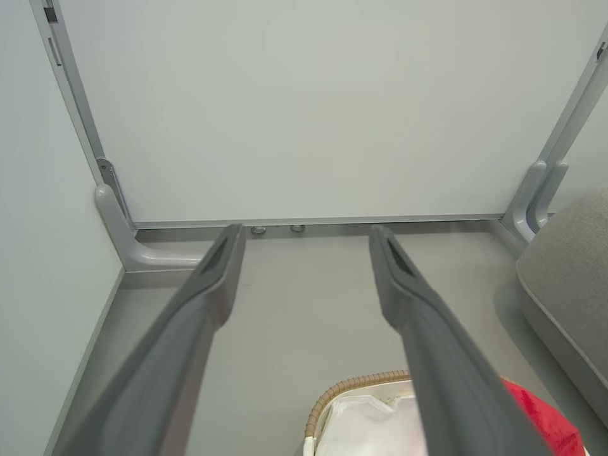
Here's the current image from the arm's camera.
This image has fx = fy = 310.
> What's the straight distance from point (x=513, y=232) over to point (x=304, y=108) (cm)? Just the number.
62.1
> what's the real distance point (x=23, y=274) to point (x=387, y=116)
Give it in cm. Just the number.
60.2
> the depth at point (x=513, y=232) (cm)? Just the number.
78.7
> Is point (x=188, y=294) further away from the camera than point (x=23, y=274)? Return a boolean.
false
> Give me the depth of point (x=349, y=33). Give it in cm. Just the number.
49.1
> Find the distance between point (x=349, y=33) and point (x=321, y=155). Give it in cm. Just the number.
22.1
> Check whether the distance from the camera to point (x=304, y=108) exceeds 23 cm. Return a boolean.
true
> Let me know the depth of point (x=387, y=116). Give it in cm. Just the number.
59.4
